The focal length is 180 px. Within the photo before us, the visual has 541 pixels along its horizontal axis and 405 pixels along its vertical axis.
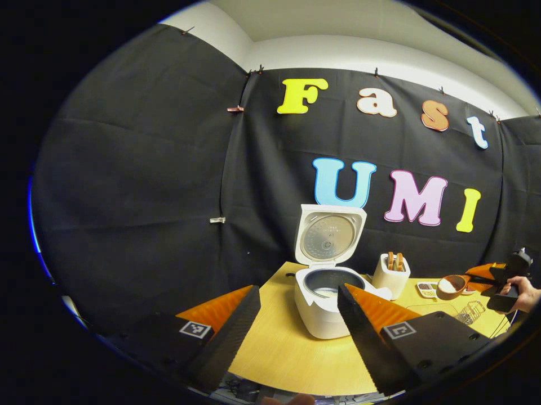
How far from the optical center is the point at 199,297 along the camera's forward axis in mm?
864

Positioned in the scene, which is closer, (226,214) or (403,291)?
(403,291)

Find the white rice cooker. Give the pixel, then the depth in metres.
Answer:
(324, 306), 0.342 metres

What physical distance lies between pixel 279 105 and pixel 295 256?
926 mm

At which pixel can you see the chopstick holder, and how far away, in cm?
(390, 275), 51.1 cm

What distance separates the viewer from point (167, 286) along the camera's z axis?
68.2 cm

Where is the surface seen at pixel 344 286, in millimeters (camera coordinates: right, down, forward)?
(61, 83, 130)

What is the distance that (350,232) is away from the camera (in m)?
0.572

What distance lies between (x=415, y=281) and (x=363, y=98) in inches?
46.16

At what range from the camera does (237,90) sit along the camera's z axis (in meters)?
0.940

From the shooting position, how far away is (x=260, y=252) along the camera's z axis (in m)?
1.023

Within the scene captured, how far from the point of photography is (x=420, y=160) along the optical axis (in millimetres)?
675

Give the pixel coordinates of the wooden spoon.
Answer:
(451, 286)

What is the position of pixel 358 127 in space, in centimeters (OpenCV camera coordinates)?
(44.5, -45.5, 79.2)

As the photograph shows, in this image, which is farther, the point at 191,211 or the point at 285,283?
the point at 191,211

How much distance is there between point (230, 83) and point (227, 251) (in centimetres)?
117.9

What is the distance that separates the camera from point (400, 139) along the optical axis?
71.2 centimetres

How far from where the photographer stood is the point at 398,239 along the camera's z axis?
0.738 metres

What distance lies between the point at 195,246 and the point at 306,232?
618 mm
